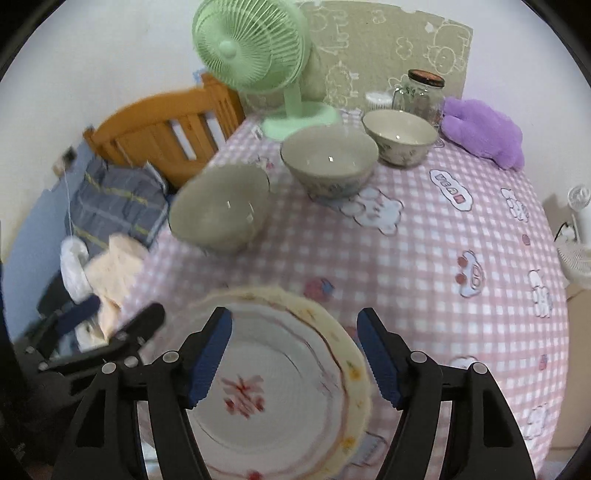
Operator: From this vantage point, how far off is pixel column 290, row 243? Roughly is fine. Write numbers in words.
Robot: twenty-eight centimetres
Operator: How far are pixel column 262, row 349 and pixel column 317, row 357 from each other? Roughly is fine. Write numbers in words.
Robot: five centimetres
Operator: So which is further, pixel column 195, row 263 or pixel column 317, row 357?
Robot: pixel column 195, row 263
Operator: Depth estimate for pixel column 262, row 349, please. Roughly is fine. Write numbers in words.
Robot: nineteen centimetres
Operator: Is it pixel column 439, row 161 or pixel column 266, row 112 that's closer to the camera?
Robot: pixel column 439, row 161
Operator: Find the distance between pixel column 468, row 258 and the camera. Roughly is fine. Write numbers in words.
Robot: twenty-three centimetres
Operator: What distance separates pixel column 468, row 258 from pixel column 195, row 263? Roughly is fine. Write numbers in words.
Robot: thirty-six centimetres
